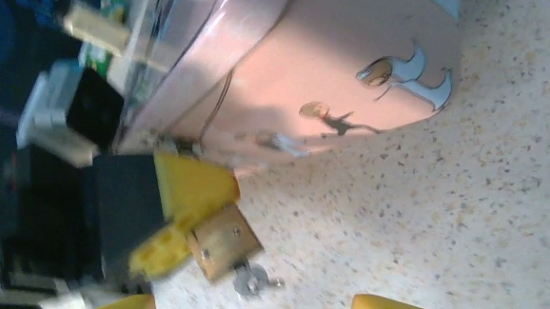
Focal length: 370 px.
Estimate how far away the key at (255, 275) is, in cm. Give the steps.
Real size: about 1.2 cm
Opposite edges: (250, 263), (261, 290)
Size in pixels = sqrt((261 - 250)^2 + (290 - 263)^2) = 29 px
Distance = focal length * real size / size in pixels = 370 * 1.2 / 29 = 15.3 cm
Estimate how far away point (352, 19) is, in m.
0.110
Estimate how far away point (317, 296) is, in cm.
22.9
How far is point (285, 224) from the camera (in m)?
0.261
